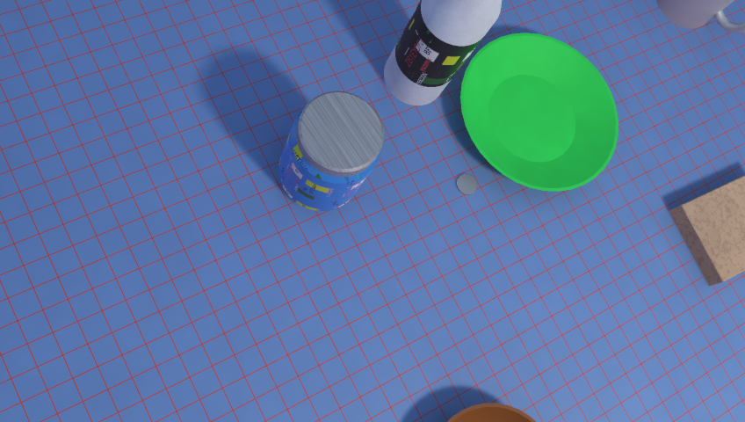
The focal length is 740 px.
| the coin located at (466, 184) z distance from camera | 69.3cm |
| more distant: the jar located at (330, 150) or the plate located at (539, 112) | the plate |
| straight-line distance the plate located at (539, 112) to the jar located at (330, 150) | 26.6cm |
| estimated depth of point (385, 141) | 68.7cm |
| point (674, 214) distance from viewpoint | 73.6cm |
